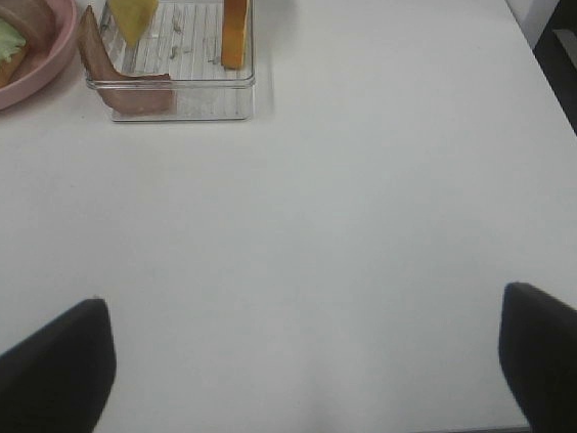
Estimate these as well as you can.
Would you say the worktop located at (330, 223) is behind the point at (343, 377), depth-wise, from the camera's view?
yes

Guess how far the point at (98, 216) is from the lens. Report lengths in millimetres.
391 millimetres

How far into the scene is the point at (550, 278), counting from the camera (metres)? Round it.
0.37 metres

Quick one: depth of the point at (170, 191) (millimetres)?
405 millimetres

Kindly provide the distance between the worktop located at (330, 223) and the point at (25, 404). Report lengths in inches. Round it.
12 inches

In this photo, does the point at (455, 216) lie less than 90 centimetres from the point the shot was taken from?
yes

